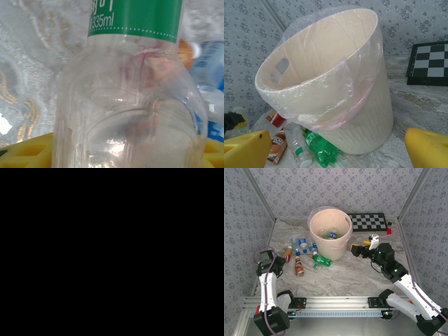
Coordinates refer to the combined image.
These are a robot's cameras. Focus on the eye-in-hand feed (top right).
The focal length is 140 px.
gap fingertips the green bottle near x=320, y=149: 31.7 centimeters.
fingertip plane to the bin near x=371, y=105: 13.8 centimeters.
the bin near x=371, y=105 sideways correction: Right 6.2 centimeters.
